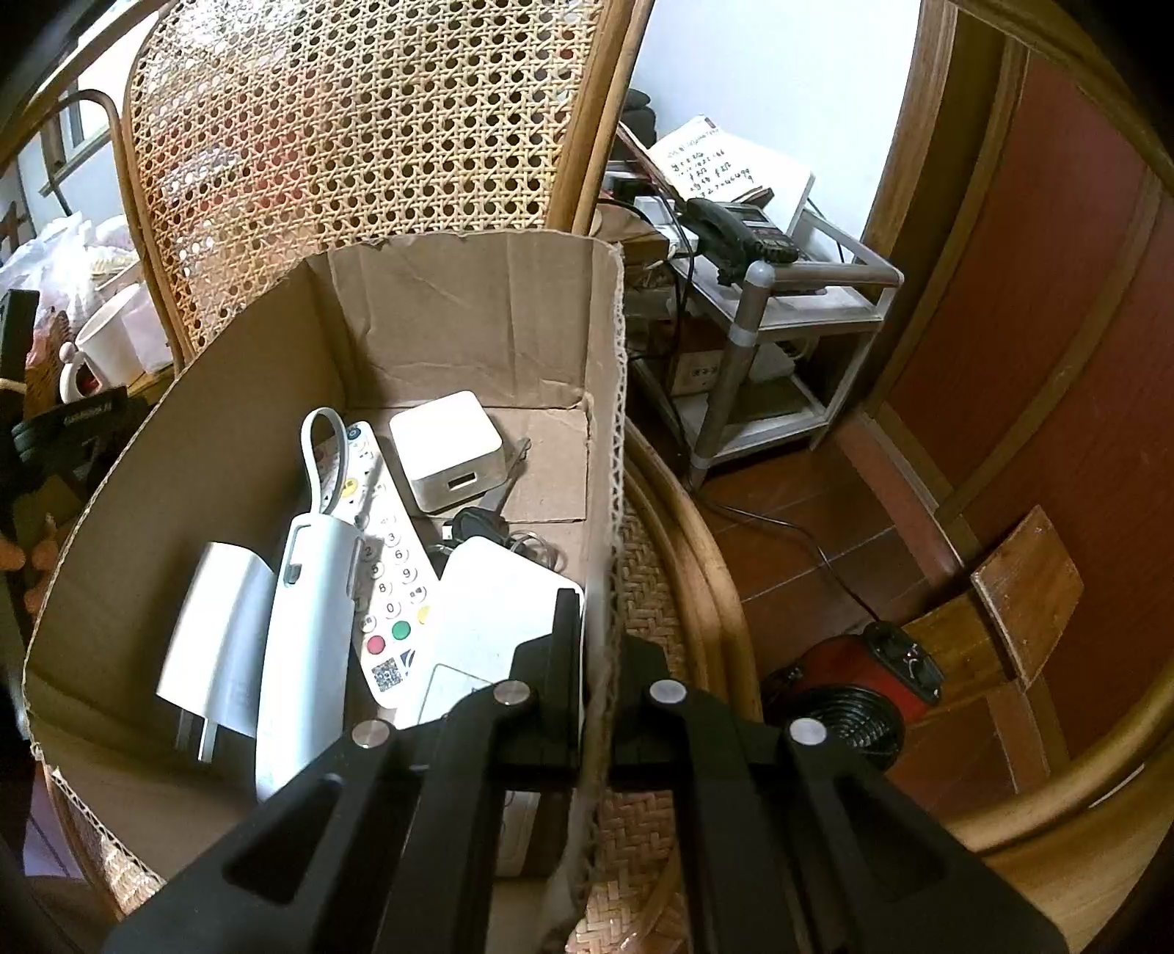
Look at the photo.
**Does the white adaptor at pixel 213,639 fail to be farther from the camera than the red fan heater at pixel 859,698?**
yes

**Turning the picture a quarter turn counterclockwise, is the red fan heater at pixel 859,698 then above or below the white adaptor at pixel 213,639?**
above

**Were the wrist camera rolled upside down about its lens axis, would the white charger cube at pixel 448,448 show up to the right or left of the white adaptor at pixel 213,639?**
left

**If the white charger cube at pixel 448,448 and the red fan heater at pixel 859,698 were accidentally swapped, on which side of the white charger cube at pixel 448,448 would the red fan heater at pixel 859,698 then be, right or left?**
left

